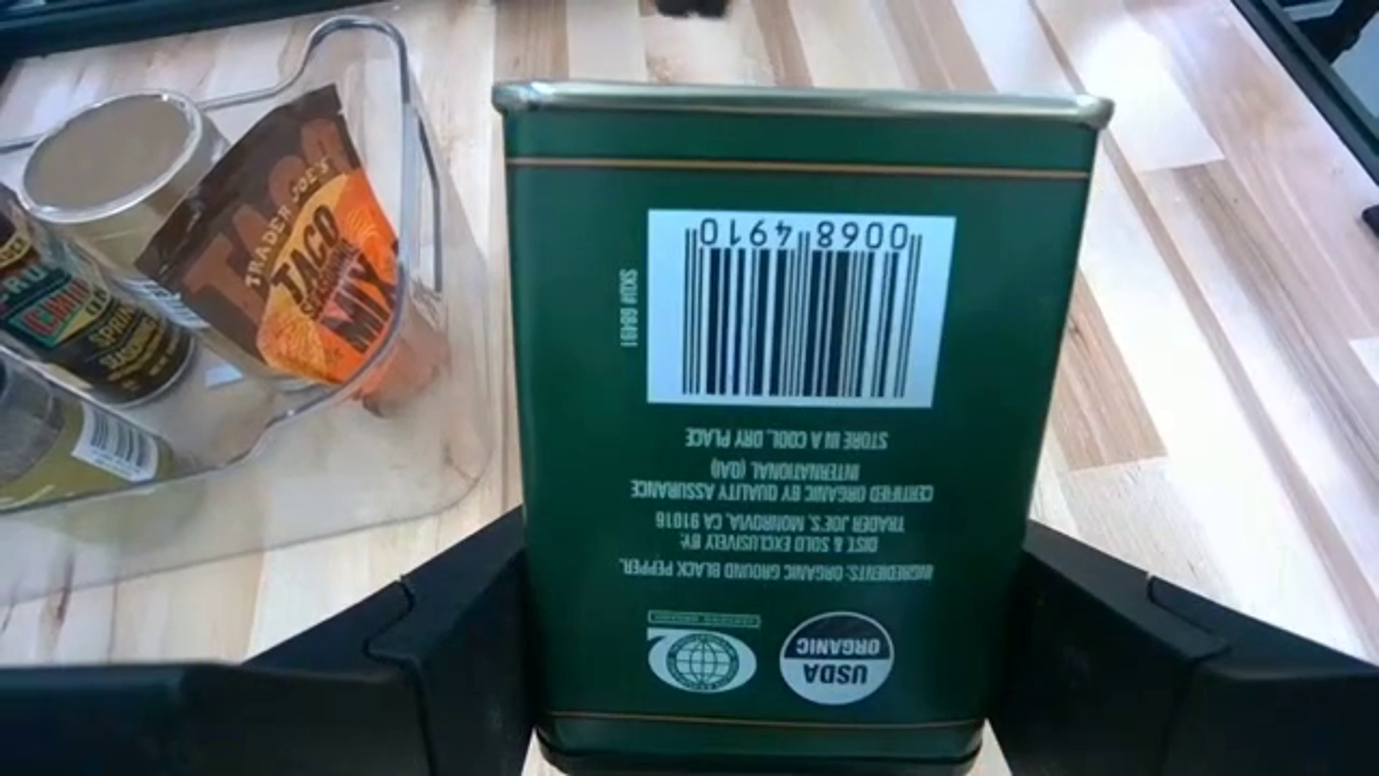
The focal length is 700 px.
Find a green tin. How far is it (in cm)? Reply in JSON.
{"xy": [798, 248], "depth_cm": 6.5}
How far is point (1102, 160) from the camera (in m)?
0.329
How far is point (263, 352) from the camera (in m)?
0.231
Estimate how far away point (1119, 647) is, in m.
0.066
